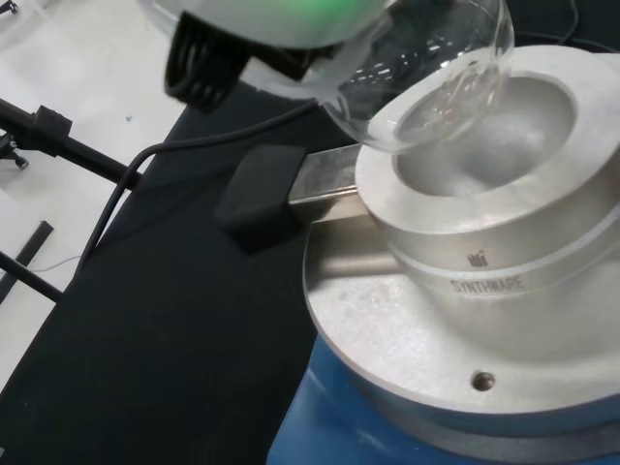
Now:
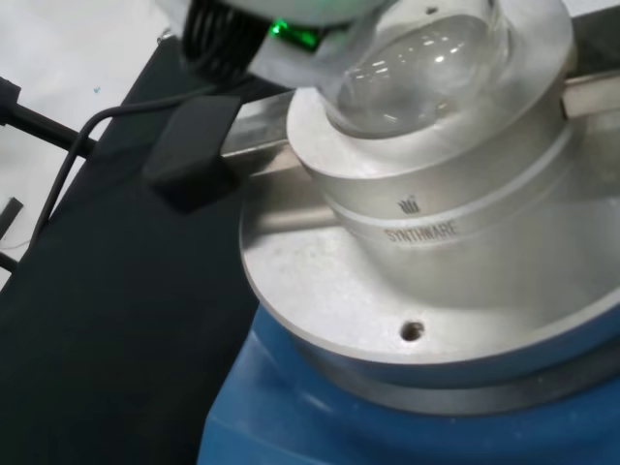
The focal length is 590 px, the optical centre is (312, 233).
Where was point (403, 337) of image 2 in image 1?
[474, 386]
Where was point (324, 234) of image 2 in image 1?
[387, 281]
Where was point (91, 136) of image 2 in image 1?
[138, 170]
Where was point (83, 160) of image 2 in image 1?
[129, 192]
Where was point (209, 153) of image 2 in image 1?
[278, 200]
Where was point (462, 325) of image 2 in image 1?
[531, 377]
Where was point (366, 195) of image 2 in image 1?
[436, 248]
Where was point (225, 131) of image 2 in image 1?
[292, 179]
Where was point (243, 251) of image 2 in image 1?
[307, 294]
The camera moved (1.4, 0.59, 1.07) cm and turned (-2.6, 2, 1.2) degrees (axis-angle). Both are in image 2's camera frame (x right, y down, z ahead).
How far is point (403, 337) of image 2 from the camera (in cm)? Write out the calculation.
Match in image 1: (474, 386)
Lens distortion: small
Without the rotation = (474, 386) rotated by (2.6, -2, -1.2) degrees = (453, 353)
Shift in x = 453 - 403 = 50 px
Pixels from centre = 453 - 312 = 141 px
Depth = (focal length · move right - pixels from centre · move ahead) / shift = (590 · 1.4 - 141 · 1.07) / 50 = (826 - 150.87) / 50 = 675.13 / 50 = 13.5 cm
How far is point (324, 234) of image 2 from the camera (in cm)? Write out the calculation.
Match in image 1: (387, 281)
Lens distortion: small
Without the rotation = (387, 281) rotated by (2.6, -2, -1.2) degrees = (367, 253)
Shift in x = 367 - 324 = 43 px
Pixels from centre = 367 - 312 = 55 px
Depth = (focal length · move right - pixels from centre · move ahead) / shift = (590 · 1.4 - 55 · 1.07) / 43 = (826 - 58.85) / 43 = 767.15 / 43 = 17.8 cm
